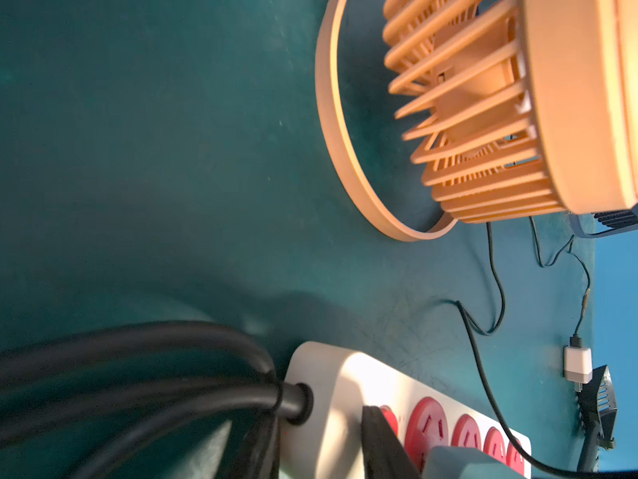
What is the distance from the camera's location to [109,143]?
78mm

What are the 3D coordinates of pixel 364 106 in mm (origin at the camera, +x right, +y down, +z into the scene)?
(24, -64, 142)

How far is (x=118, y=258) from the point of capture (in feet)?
0.256

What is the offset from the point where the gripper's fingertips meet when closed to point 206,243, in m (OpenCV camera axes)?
(-0.039, -0.054, 0.000)

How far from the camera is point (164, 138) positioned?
0.284ft

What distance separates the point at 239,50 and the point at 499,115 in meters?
0.093

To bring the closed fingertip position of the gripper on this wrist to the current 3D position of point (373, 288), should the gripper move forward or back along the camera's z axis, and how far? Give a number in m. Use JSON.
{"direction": "forward", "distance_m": 0.050}

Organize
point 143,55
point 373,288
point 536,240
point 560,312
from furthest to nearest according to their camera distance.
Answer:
point 560,312 > point 536,240 > point 373,288 > point 143,55

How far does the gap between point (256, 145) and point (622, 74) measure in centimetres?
10.6

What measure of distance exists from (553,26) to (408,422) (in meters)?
0.123

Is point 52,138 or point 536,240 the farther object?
point 536,240

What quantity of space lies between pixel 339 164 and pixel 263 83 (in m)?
0.043

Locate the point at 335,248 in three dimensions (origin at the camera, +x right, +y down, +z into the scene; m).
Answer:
(0.008, 0.005, 0.127)

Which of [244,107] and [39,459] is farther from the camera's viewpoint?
[244,107]

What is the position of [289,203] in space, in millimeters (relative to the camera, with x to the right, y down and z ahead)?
(-12, -13, 113)

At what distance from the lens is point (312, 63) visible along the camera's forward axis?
12.4cm

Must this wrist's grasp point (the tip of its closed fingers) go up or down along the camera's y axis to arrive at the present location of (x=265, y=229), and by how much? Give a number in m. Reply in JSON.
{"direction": "up", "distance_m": 0.059}

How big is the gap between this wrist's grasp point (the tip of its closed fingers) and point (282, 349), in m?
0.026

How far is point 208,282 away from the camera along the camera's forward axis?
0.092 meters

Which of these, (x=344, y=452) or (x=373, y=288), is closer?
(x=344, y=452)

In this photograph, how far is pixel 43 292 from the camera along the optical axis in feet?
0.224

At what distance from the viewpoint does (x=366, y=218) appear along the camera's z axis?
0.459 feet

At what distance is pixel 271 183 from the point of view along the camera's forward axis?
0.108 m

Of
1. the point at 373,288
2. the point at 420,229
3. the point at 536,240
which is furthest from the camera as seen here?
the point at 536,240

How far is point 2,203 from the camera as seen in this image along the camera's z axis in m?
0.065

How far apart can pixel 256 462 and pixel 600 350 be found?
0.772 metres

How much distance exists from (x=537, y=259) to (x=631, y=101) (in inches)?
12.14
